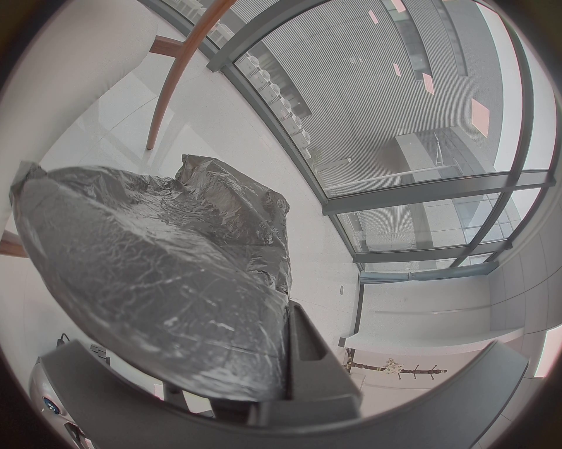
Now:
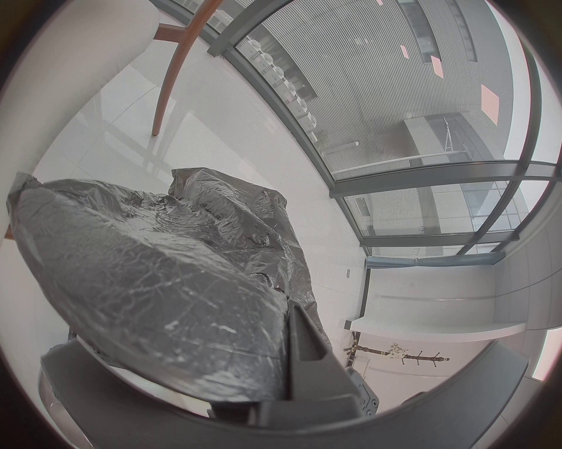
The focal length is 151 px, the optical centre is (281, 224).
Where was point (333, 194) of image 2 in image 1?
[326, 211]
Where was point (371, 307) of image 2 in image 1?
[365, 323]
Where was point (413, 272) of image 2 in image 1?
[406, 286]
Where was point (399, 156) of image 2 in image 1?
[391, 172]
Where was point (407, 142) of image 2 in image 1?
[398, 158]
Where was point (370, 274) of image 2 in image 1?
[364, 289]
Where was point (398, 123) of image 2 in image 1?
[390, 140]
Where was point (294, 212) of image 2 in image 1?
[287, 229]
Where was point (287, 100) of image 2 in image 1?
[282, 118]
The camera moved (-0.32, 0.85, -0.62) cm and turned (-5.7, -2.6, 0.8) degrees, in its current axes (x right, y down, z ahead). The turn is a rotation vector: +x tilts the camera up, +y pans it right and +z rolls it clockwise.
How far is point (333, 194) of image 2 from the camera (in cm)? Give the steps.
Match in image 1: (326, 211)
Lens distortion: small
Without the rotation = (326, 211) rotated by (5.7, 2.6, -0.8) degrees = (334, 195)
Shift in x = 334 - 333 = 1 px, too small to triangulate
Depth by eye ≈ 138.5 cm
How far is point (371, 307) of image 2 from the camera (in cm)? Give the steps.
Match in image 1: (365, 323)
Lens distortion: too large to triangulate
Depth by eye ≈ 266.3 cm
